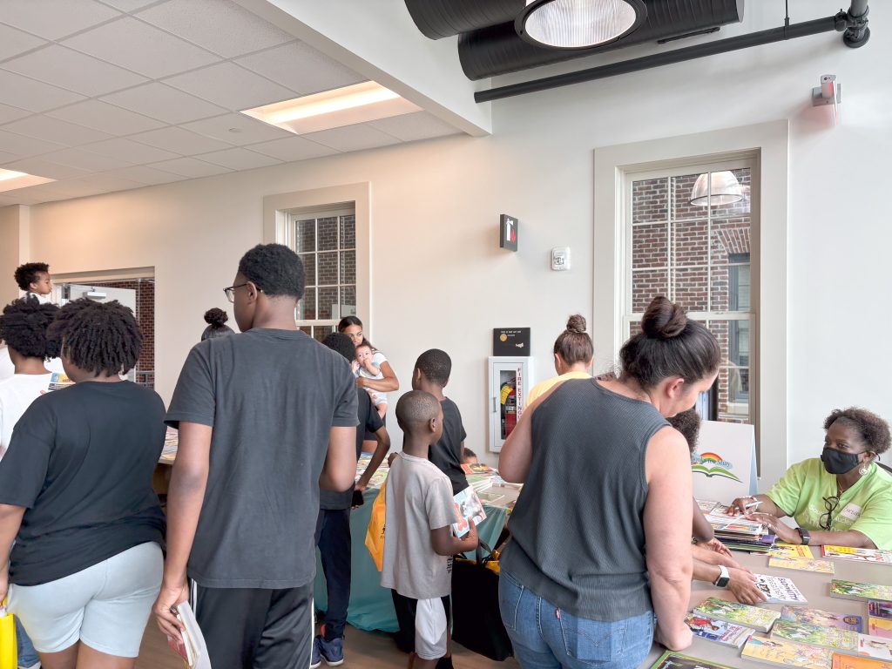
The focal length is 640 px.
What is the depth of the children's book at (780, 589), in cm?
196.0
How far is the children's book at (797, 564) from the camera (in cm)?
222.3
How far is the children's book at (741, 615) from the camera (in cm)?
175.9
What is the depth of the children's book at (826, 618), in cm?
175.6
